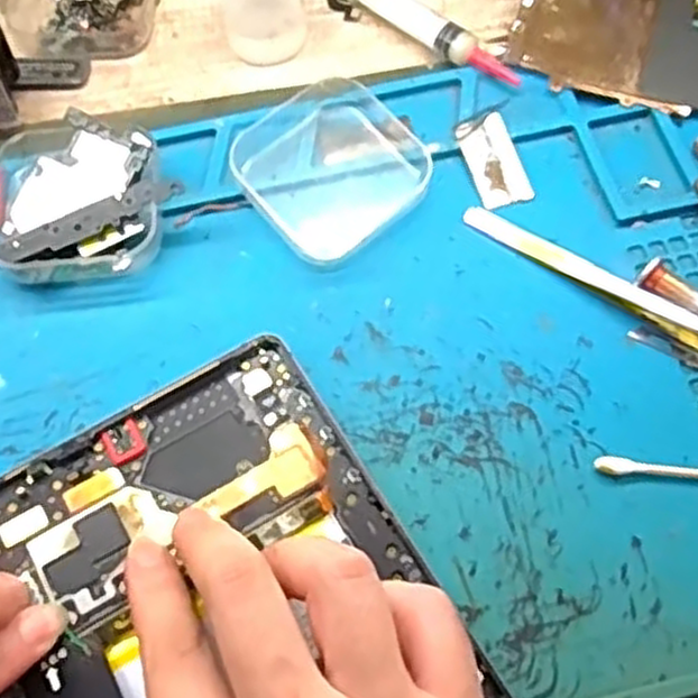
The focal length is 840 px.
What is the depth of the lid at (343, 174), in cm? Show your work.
Opposite edges: (264, 218), (395, 116)
Physical size ≈ 6.6 cm
Size in pixels = √((395 − 264)² + (218 − 116)²) = 166 px
Distance = focal length × physical size ÷ size in pixels = 840 × 6.6 ÷ 166 = 33.4 cm
